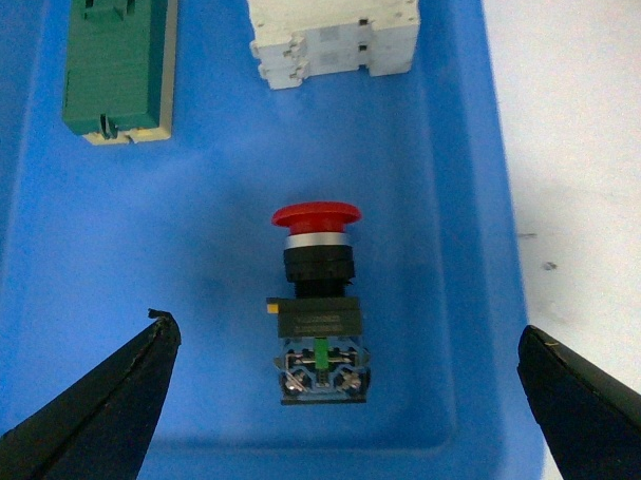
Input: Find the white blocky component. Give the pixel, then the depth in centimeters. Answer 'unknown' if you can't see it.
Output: 335,26, 18.0 cm
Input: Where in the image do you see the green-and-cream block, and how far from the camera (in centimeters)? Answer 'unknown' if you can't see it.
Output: 118,57, 19.4 cm
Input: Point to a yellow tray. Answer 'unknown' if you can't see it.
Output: unknown
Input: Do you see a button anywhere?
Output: yes
